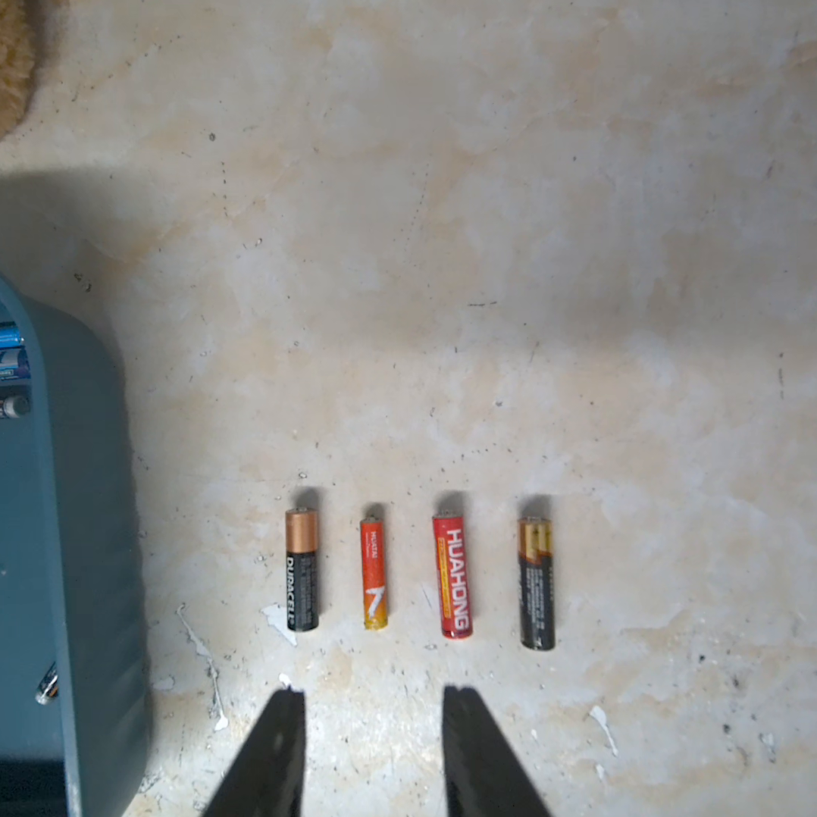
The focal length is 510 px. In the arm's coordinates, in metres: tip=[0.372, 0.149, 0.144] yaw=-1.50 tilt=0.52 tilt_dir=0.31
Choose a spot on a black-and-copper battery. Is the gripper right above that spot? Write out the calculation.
Black-and-copper battery: at (302, 527)
Going straight down, the gripper lands at: (400, 566)
Offset right in the picture ≈ -0.041 m
Offset up in the picture ≈ 0.017 m
Picture right, in the arm's axes = (cos(yaw), sin(yaw)) = (cos(-1.50), sin(-1.50)) = (0.071, -0.997)
Picture up, in the arm's axes = (-sin(yaw), cos(yaw)) = (0.997, 0.071)
Move = offset right × picture right + offset up × picture up = -0.041 × (0.071, -0.997) + 0.017 × (0.997, 0.071) = (0.014, 0.042) m
Target = tip + move = (0.372, 0.149) + (0.014, 0.042) = (0.386, 0.191) m
Length of the move = √(0.014² + 0.042²) = 0.044 m
Lined up (within 0.02 m)? 0.044 ≥ 0.02, so no
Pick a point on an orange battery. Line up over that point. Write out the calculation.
Orange battery: at (373, 537)
Going straight down, the gripper lands at: (400, 566)
Offset right in the picture ≈ -0.011 m
Offset up in the picture ≈ 0.013 m
Picture right, in the arm's axes = (cos(yaw), sin(yaw)) = (cos(-1.50), sin(-1.50)) = (0.071, -0.997)
Picture up, in the arm's axes = (-sin(yaw), cos(yaw)) = (0.997, 0.071)
Move = offset right × picture right + offset up × picture up = -0.011 × (0.071, -0.997) + 0.013 × (0.997, 0.071) = (0.012, 0.012) m
Target = tip + move = (0.372, 0.149) + (0.012, 0.012) = (0.384, 0.161) m
Length of the move = √(0.012² + 0.012²) = 0.017 m
Lined up before moving (within 0.02 m)? 0.017 < 0.02, so yes
